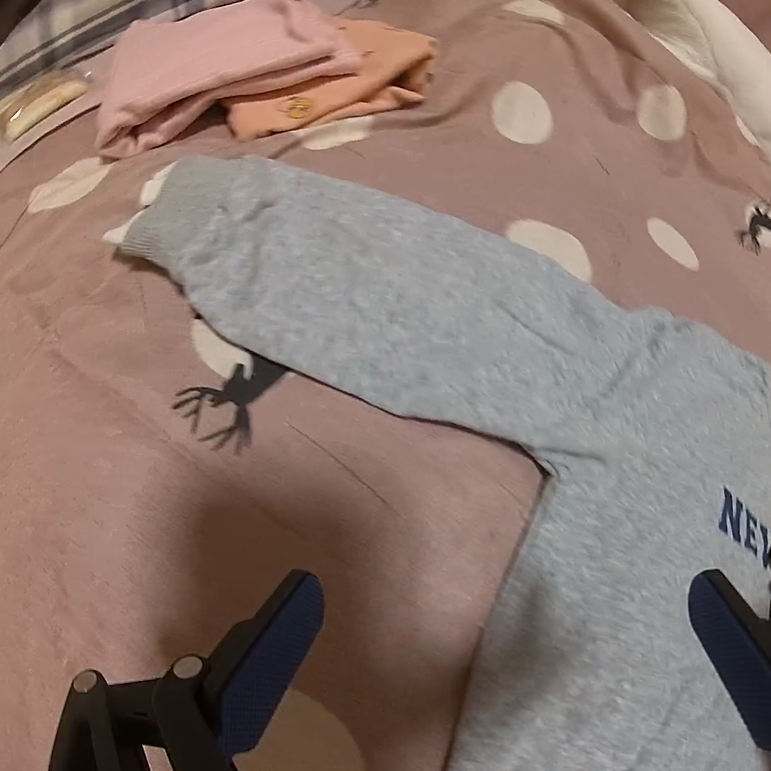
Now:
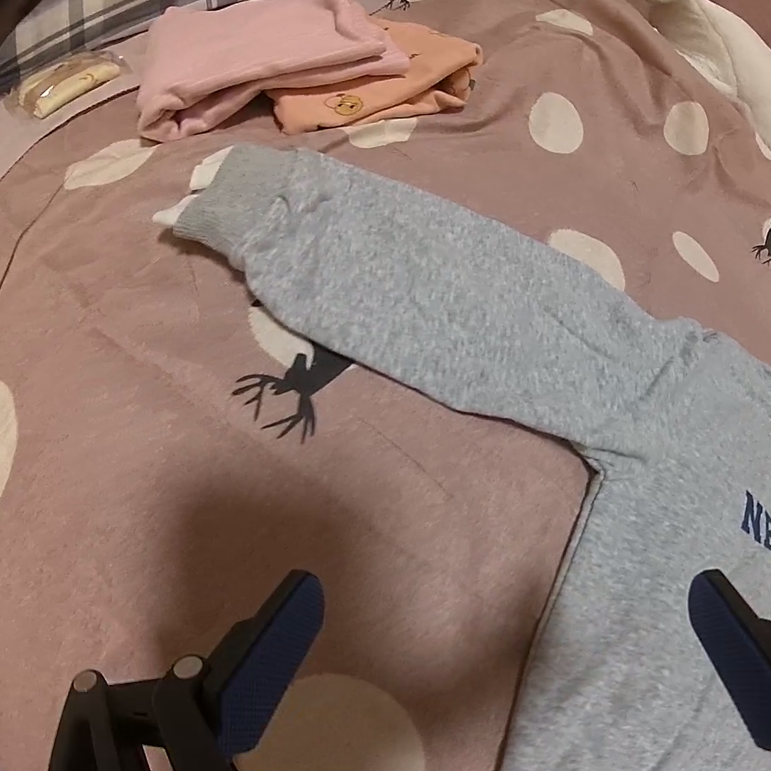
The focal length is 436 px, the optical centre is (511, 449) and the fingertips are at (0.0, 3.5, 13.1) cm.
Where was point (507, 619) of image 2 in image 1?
[450, 630]
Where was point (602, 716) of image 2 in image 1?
[554, 732]
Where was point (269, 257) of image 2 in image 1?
[209, 268]
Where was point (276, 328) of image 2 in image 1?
[216, 339]
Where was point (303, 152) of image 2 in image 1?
[250, 160]
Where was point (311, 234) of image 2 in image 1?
[250, 243]
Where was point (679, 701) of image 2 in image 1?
[643, 714]
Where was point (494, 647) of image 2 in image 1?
[435, 660]
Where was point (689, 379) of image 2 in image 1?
[658, 371]
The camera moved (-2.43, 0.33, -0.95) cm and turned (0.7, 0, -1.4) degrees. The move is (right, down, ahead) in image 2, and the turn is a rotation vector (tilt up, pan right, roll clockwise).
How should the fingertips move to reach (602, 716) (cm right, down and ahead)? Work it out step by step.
Match in image 1: (554, 732)
Lens distortion: too large to triangulate
Depth ≈ 16.0 cm
Right of the camera ≈ 3.9 cm
Down from the camera ≈ 11.5 cm
Offset = (right, down, depth) − fingertips = (3.9, 11.5, 16.0) − (0.0, 3.5, 13.1) = (3.9, 8.0, 2.9) cm
Would closing now pinch that exact spot? no
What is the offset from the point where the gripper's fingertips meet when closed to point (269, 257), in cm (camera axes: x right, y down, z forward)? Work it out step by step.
Match in image 1: (209, 268)
Lens distortion: too large to triangulate
Depth ≈ 15.2 cm
Right of the camera ≈ -10.3 cm
Down from the camera ≈ -8.2 cm
Offset = (right, down, depth) − fingertips = (-10.3, -8.2, 15.2) − (0.0, 3.5, 13.1) = (-10.3, -11.7, 2.1) cm
Would closing now pinch that exact spot? no
